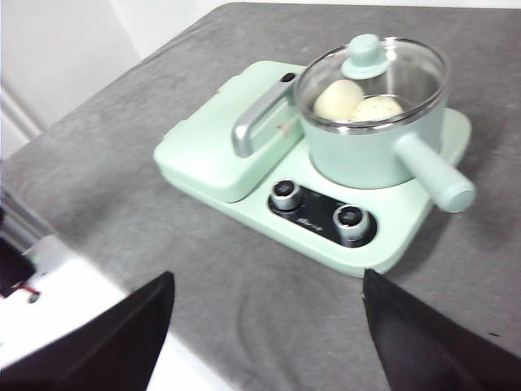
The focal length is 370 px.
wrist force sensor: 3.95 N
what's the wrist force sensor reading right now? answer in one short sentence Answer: the wrist force sensor reads 3.95 N.
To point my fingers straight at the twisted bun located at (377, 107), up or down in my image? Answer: up
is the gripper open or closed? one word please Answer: open
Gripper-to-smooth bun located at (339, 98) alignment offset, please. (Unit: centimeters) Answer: right: 8.3 cm, up: 2.1 cm
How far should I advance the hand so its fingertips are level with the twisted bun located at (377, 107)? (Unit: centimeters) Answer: 30.0 cm
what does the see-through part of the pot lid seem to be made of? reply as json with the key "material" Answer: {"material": "glass"}
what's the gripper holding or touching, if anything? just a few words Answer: nothing at all
